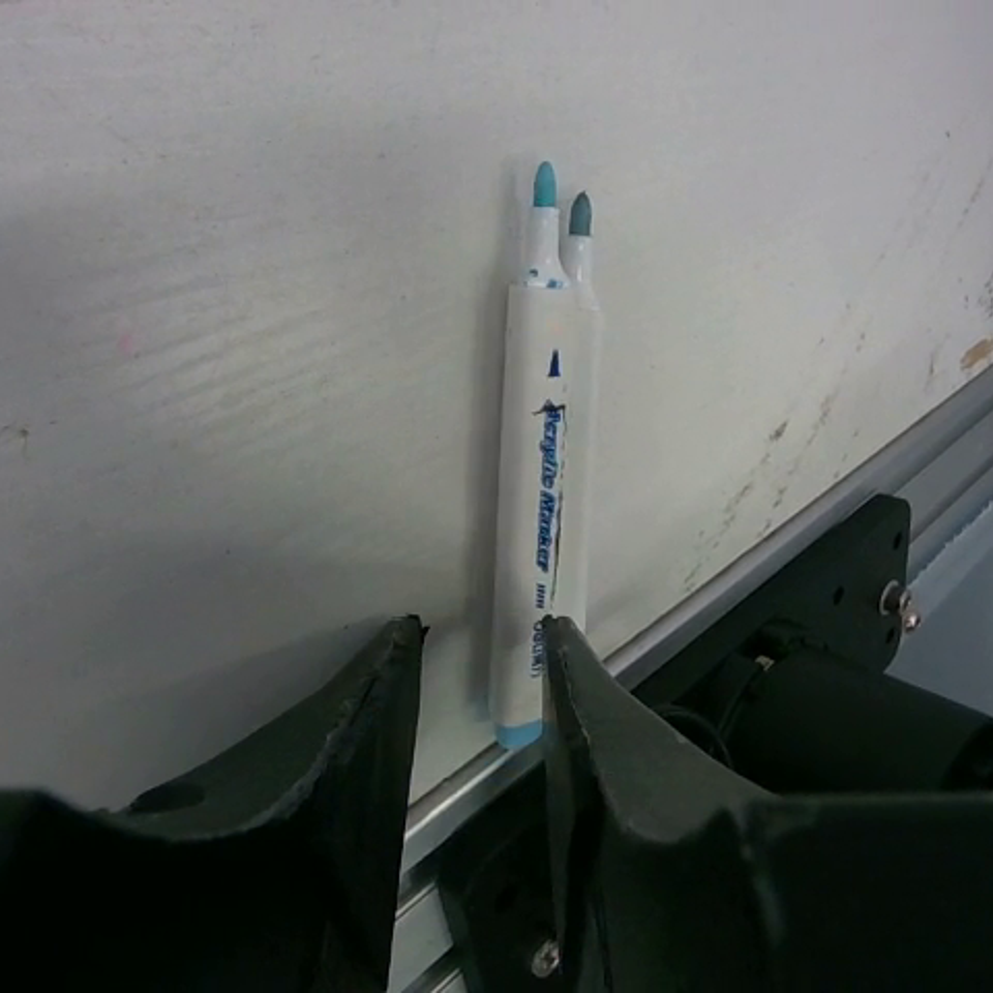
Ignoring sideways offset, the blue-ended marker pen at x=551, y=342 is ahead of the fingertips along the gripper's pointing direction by 4.2cm.
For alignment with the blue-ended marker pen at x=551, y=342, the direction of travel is right.
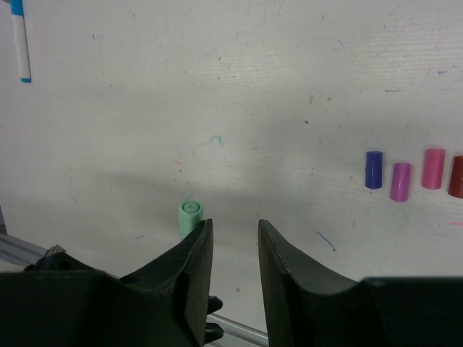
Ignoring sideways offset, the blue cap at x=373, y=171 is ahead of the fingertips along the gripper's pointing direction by 7.1cm.
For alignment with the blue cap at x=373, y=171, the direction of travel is right.
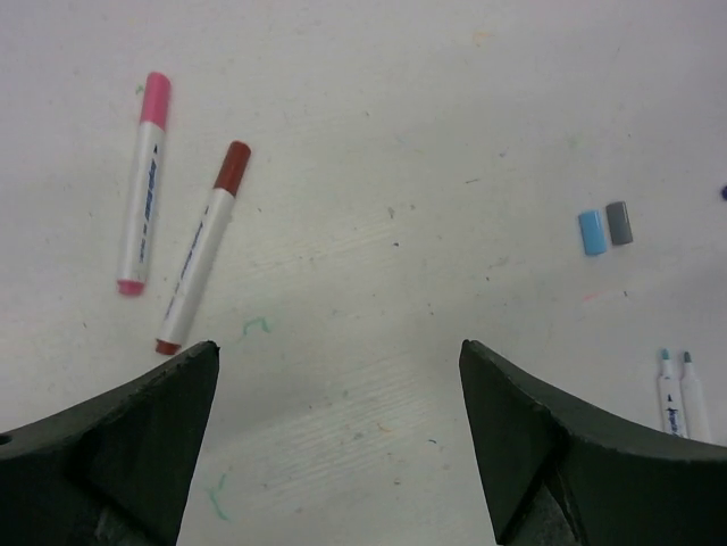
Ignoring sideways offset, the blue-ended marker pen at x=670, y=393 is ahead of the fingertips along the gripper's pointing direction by 6.8cm.
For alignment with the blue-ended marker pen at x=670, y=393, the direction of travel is right.
